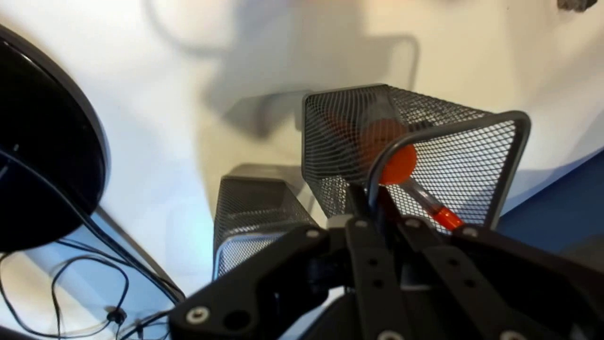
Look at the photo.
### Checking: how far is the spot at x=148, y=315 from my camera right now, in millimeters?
approximately 411mm

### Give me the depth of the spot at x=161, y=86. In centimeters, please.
approximately 28.4cm

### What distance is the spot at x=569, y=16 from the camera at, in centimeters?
approximately 37.0cm

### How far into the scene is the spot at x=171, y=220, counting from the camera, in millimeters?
approximately 354mm

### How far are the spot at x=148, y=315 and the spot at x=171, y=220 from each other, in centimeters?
approximately 14.2cm

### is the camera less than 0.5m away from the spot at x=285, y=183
yes

